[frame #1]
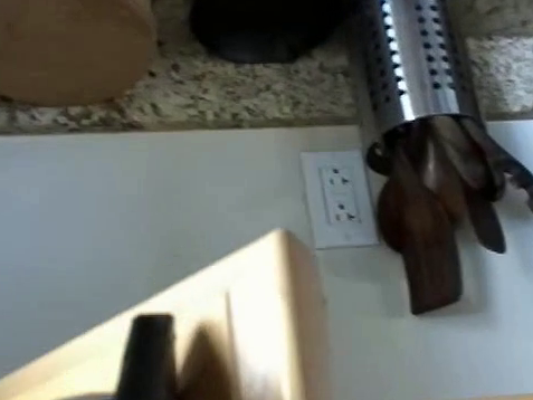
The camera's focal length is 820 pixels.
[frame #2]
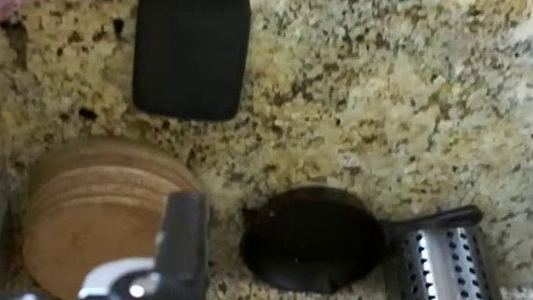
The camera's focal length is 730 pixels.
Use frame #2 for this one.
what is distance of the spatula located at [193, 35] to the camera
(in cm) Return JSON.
{"result_cm": 62.2}
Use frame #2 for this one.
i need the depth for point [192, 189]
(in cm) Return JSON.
{"result_cm": 73.5}
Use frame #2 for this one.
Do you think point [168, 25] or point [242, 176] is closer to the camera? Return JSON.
{"result": "point [168, 25]"}
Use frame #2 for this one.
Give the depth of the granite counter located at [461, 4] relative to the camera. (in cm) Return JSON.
{"result_cm": 62.1}
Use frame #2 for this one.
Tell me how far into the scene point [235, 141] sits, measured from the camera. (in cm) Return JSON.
{"result_cm": 72.7}
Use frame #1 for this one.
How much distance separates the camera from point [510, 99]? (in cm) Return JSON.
{"result_cm": 95.8}
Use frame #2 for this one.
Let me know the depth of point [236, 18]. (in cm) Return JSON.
{"result_cm": 61.1}
